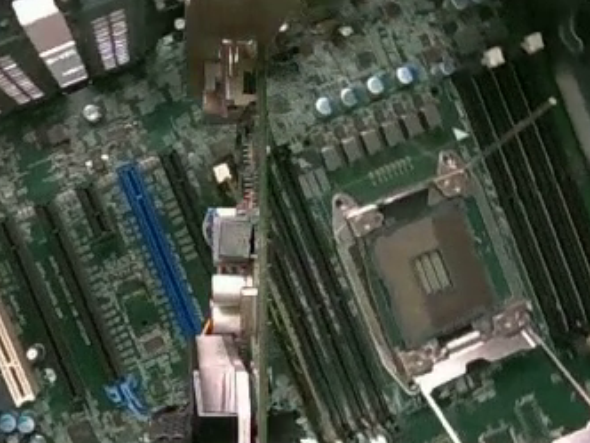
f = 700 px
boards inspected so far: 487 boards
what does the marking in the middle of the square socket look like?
it's a small pale rectangular patch with a few stripes running across it.

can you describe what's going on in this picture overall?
it's a close view looking down on green computer circuitry packed with small components. there's a square socket in a metal frame on the right, with long dark slots on both sides of it. on the left there are more expansion slots, including a bright blue one, and some connectors near the middle.

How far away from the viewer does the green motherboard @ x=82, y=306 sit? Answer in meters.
0.305 m

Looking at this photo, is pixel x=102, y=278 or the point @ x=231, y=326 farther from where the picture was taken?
pixel x=102, y=278

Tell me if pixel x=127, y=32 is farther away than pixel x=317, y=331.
nope

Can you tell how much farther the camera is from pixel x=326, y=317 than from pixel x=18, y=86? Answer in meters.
0.070 m

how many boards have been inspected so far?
487 boards

